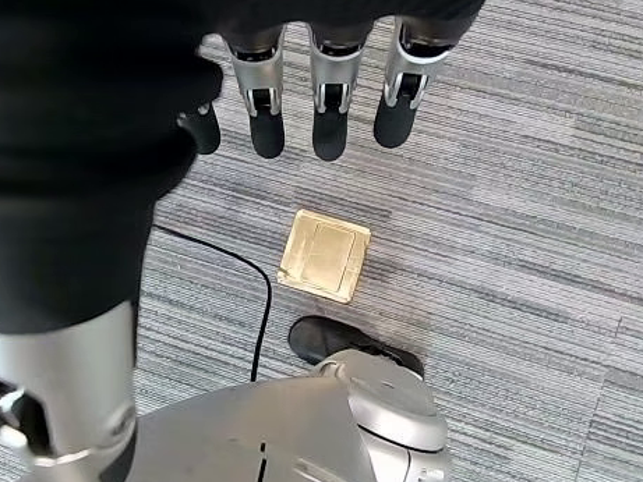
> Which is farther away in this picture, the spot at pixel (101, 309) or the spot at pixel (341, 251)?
spot at pixel (341, 251)
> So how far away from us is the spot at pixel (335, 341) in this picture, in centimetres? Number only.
57.8
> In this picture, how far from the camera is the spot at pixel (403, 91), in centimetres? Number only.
16.3
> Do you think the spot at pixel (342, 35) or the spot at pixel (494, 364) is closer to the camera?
spot at pixel (342, 35)
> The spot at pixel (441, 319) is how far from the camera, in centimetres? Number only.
60.1
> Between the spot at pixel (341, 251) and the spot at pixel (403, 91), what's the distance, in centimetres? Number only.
44.4
